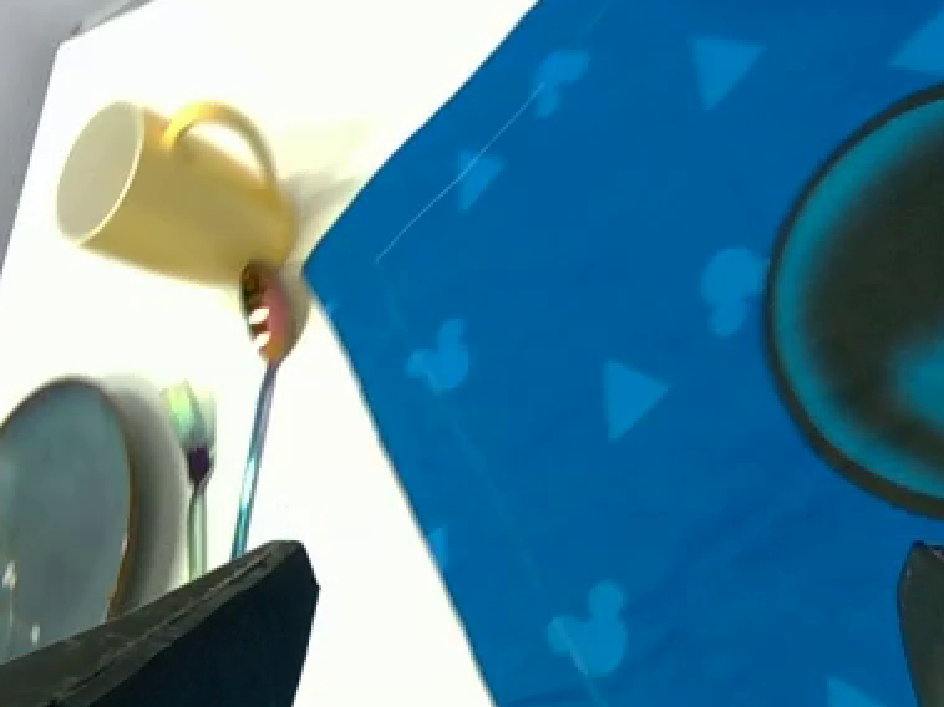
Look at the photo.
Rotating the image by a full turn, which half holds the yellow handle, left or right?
left
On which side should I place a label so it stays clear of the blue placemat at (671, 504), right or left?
left
